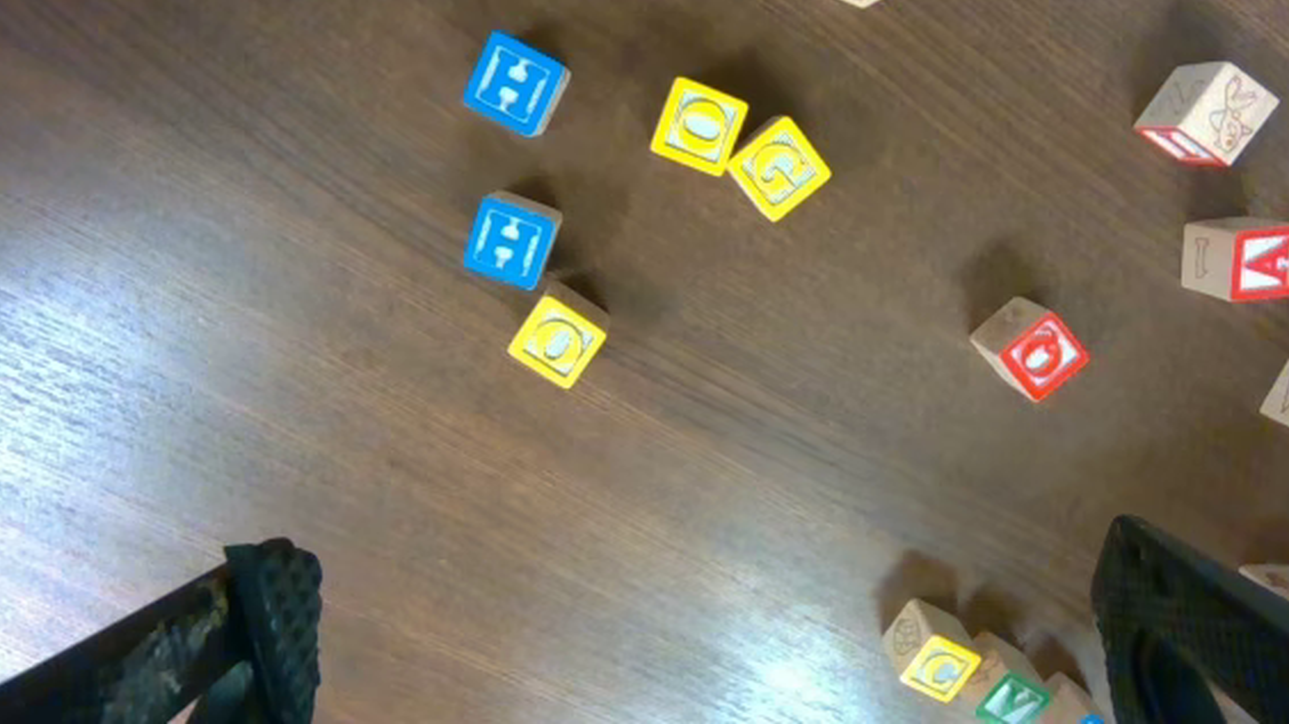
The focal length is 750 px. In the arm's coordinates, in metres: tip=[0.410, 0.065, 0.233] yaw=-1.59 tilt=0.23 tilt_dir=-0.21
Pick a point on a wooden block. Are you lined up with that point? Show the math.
Wooden block: pixel (1210, 110)
Where the gripper would land: (658, 268)
Offset right in the picture: about 0.220 m
Offset up in the picture: about 0.070 m
Picture right, in the arm's axes = (cos(yaw), sin(yaw)) = (cos(-1.59), sin(-1.59)) = (-0.019, -1.000)
Picture up, in the arm's axes = (-sin(yaw), cos(yaw)) = (1.000, -0.019)
Move = offset right * picture right + offset up * picture up = 0.220 * (-0.019, -1.000) + 0.070 * (1.000, -0.019) = (0.066, -0.221) m
Goal = tip + move = (0.410, 0.065) + (0.066, -0.221) = (0.476, -0.156) m
Distance to move = sqrt(0.066^2 + (-0.221)^2) = 0.231 m
Lined up (within 0.02 m)? 0.231 >= 0.02, so no
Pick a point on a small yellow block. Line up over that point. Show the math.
Small yellow block: pixel (700, 122)
Where the gripper would land: (658, 268)
Offset right in the picture: about 0.016 m
Offset up in the picture: about 0.062 m
Picture right, in the arm's axes = (cos(yaw), sin(yaw)) = (cos(-1.59), sin(-1.59)) = (-0.019, -1.000)
Picture up, in the arm's axes = (-sin(yaw), cos(yaw)) = (1.000, -0.019)
Move = offset right * picture right + offset up * picture up = 0.016 * (-0.019, -1.000) + 0.062 * (1.000, -0.019) = (0.062, -0.017) m
Goal = tip + move = (0.410, 0.065) + (0.062, -0.017) = (0.472, 0.048) m
Distance to move = sqrt(0.062^2 + (-0.017)^2) = 0.064 m
Lined up to begin with (within 0.02 m)? 0.064 >= 0.02, so no
